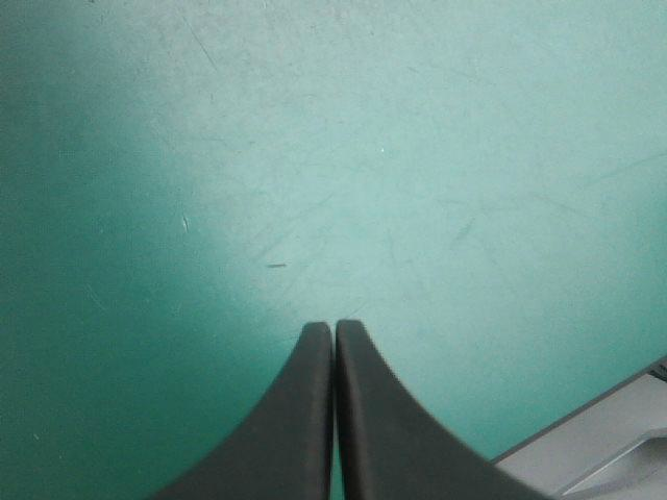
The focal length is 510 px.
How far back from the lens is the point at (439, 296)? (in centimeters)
26.0cm
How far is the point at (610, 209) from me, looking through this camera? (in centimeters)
28.0cm
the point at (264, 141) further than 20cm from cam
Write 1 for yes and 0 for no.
1
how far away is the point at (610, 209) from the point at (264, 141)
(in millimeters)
189mm
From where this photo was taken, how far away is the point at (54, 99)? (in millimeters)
268mm
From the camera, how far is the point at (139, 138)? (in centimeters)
26.7cm
